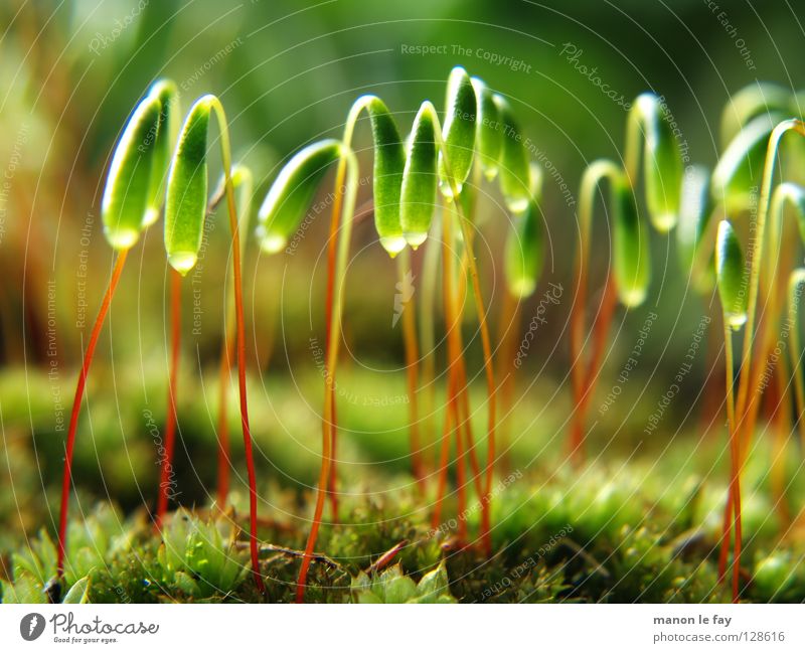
> does the camera sit more than 2 inches from the slender stem at (x=240, y=343)
(Y/N)
N.
> What is the depth value of pixel (x=114, y=440)? (Unit: inches) No need to be exact. Answer in a sentence.
The camera sees pixel (x=114, y=440) at a depth of 1 inch.
